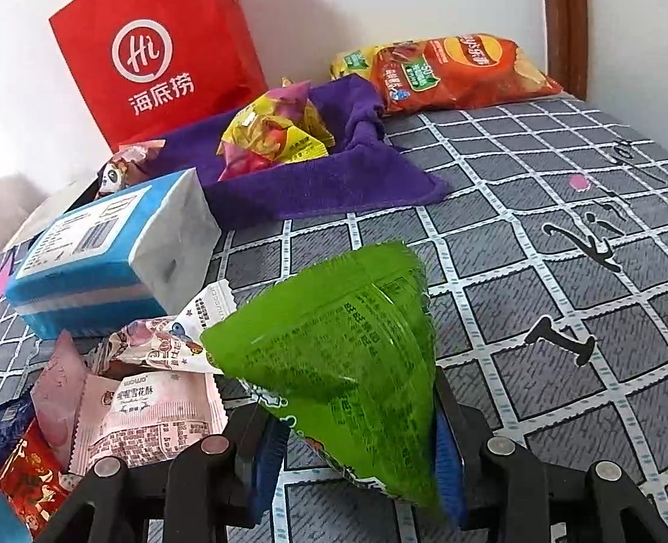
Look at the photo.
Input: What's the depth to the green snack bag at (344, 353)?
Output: Approx. 0.078 m
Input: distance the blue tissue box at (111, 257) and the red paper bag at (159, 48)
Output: Approx. 0.328 m
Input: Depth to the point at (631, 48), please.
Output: Approx. 0.302 m
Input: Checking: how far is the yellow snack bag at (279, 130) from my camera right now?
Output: Approx. 0.261 m
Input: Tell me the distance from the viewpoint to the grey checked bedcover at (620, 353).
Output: Approx. 0.112 m
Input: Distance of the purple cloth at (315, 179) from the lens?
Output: Approx. 0.228 m
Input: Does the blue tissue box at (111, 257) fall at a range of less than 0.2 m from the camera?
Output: Yes
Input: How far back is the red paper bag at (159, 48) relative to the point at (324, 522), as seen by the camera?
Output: Approx. 0.241 m
